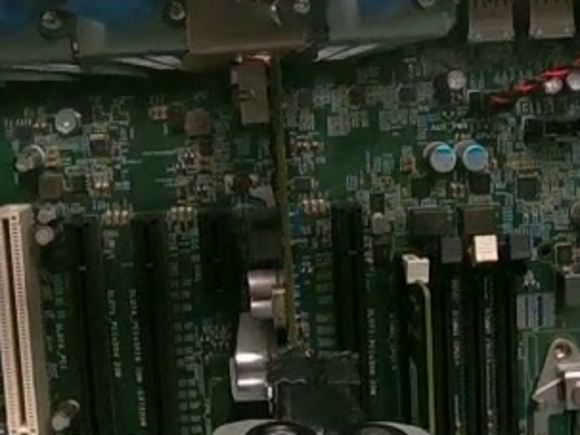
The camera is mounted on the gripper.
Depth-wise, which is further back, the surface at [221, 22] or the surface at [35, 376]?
surface at [35, 376]

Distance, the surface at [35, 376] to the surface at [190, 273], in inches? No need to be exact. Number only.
2

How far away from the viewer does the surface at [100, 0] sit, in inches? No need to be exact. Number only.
4

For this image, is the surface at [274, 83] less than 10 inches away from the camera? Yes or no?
Yes

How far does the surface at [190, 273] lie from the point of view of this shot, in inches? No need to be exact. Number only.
9

